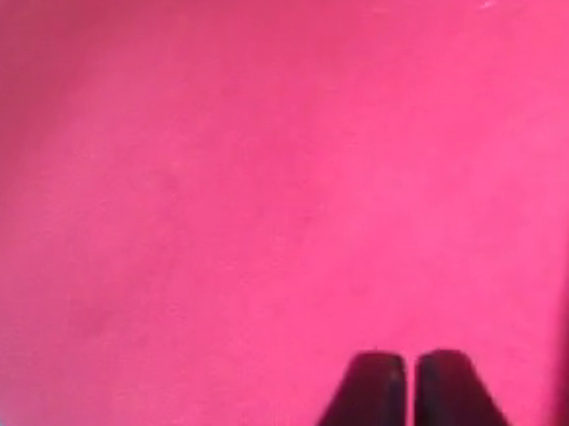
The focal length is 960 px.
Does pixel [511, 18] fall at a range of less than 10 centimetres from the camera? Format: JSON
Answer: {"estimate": false}
